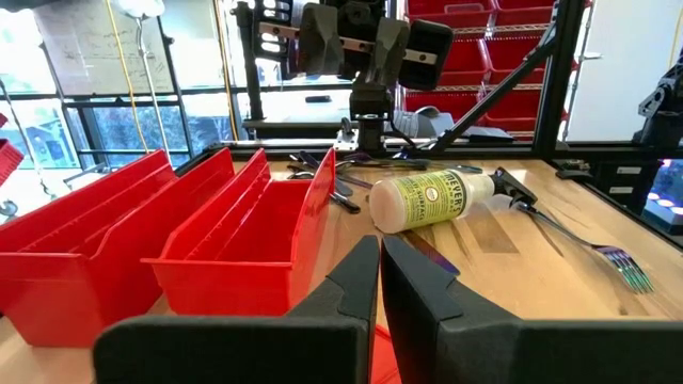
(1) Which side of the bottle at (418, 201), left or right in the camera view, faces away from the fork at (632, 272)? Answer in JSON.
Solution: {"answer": "left"}
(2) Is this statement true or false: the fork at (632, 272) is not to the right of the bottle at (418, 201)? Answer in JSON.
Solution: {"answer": "false"}
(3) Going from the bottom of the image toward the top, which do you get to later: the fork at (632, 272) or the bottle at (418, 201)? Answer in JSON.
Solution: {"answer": "the bottle"}
